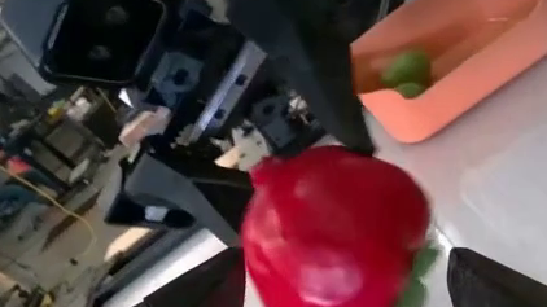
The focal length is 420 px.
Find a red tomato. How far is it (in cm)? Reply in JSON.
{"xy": [335, 224], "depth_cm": 12.0}
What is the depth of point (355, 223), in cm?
12.0
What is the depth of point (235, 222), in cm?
17.5
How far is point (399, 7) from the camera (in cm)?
47.3
